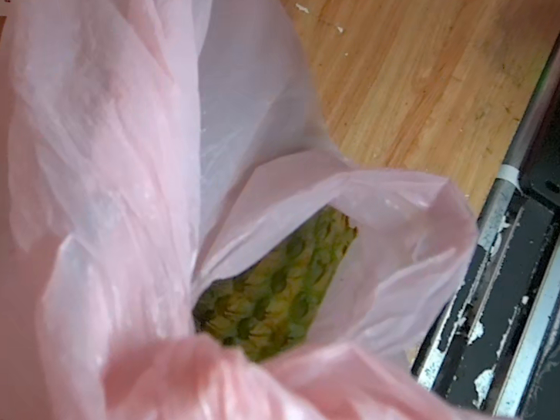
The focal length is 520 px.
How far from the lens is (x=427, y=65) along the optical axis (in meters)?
0.44

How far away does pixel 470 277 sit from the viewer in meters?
0.40

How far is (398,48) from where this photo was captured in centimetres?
43.8

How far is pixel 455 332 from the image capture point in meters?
0.39

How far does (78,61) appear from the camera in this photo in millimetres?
121

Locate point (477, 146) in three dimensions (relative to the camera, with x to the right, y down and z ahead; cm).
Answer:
(13.6, -4.6, 43.0)

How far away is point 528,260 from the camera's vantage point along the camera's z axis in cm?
41.3

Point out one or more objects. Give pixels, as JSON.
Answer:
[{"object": "pineapple", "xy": [282, 277]}, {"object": "knot", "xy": [202, 384]}]

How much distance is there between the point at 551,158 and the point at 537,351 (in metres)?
0.13

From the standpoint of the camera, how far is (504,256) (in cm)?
40.9

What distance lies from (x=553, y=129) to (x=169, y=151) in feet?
1.28

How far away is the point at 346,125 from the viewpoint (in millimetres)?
405

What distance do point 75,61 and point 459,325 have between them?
328mm

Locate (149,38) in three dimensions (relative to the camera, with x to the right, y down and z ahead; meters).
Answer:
(-0.034, -0.042, 0.128)
